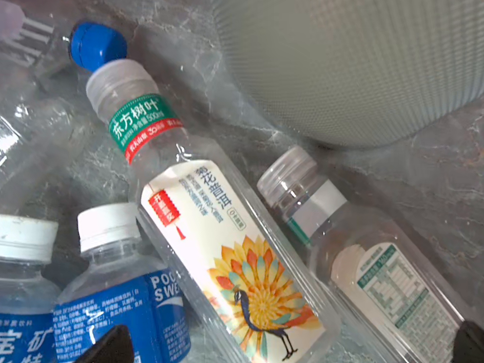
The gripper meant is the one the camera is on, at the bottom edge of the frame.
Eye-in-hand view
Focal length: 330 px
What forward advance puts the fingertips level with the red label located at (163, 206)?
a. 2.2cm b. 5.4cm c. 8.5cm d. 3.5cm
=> c.
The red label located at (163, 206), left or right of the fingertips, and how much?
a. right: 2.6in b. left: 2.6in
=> b.
